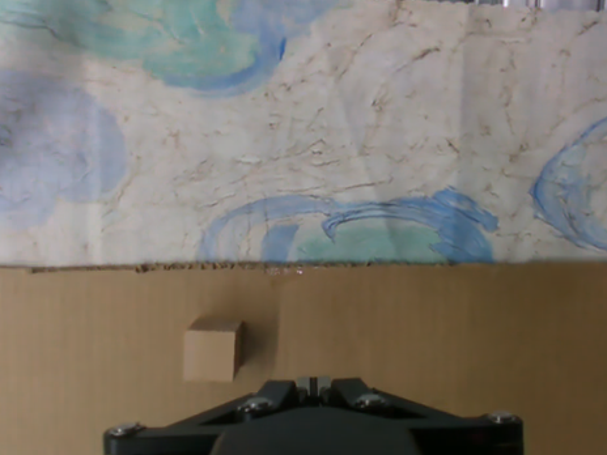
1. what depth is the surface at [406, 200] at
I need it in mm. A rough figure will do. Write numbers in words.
three hundred eighty-nine millimetres
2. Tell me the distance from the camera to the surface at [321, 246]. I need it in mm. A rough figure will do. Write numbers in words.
three hundred ninety-four millimetres
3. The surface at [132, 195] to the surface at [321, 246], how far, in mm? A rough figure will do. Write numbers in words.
one hundred thirty millimetres
